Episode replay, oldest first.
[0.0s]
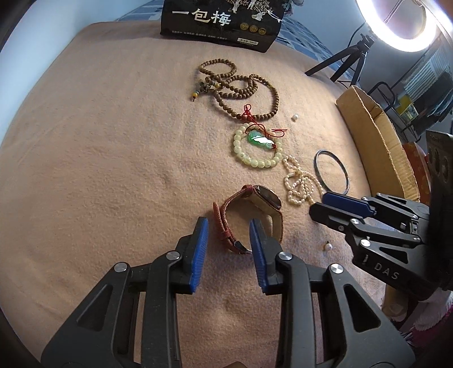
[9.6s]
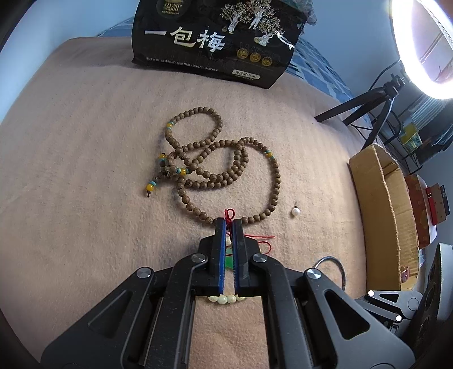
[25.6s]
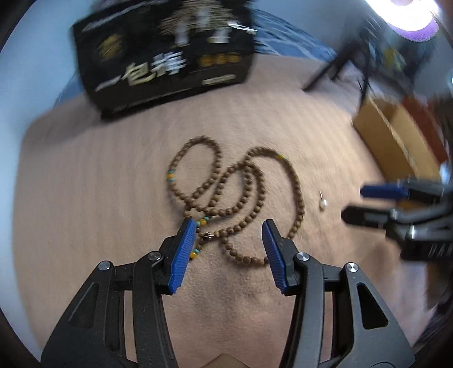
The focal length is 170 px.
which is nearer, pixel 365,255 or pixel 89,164 pixel 365,255
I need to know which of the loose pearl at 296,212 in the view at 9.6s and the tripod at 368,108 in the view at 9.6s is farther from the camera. tripod
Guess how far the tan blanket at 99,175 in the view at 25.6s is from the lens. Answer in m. 0.158
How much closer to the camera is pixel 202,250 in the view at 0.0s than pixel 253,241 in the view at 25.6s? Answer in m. 0.052
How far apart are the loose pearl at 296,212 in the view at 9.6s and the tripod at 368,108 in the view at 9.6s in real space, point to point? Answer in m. 0.301
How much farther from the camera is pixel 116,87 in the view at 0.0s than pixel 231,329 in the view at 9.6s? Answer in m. 0.062
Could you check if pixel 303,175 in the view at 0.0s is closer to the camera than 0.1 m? no
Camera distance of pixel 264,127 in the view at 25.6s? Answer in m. 0.203
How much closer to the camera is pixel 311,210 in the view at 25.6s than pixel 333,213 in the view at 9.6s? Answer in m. 0.034
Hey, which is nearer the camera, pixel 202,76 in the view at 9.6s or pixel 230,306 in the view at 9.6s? pixel 230,306 in the view at 9.6s
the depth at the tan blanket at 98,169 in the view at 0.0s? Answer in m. 0.128
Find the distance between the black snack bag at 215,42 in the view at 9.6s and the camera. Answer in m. 0.184
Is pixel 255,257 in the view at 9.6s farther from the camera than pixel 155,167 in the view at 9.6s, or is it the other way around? pixel 155,167 in the view at 9.6s
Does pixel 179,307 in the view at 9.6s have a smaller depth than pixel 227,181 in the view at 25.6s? yes
